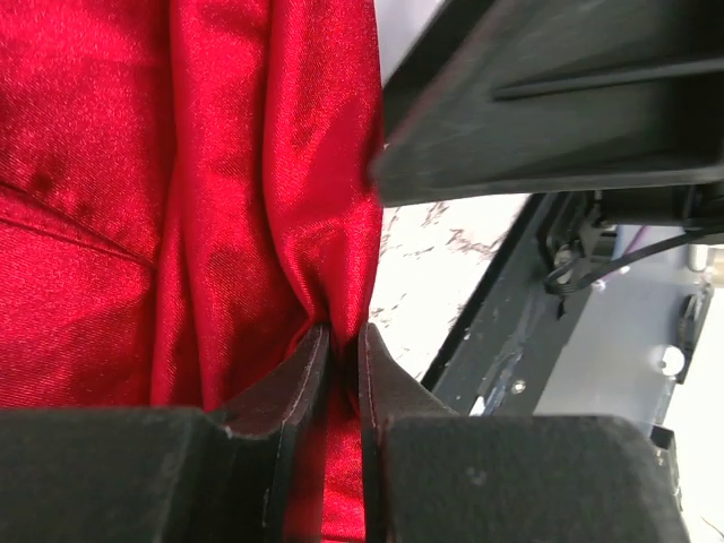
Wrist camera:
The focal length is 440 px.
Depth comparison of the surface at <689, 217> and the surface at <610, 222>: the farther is the surface at <610, 222>.
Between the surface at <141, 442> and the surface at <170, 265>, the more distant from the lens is the surface at <170, 265>.
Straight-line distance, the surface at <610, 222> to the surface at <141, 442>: 15.2 inches.
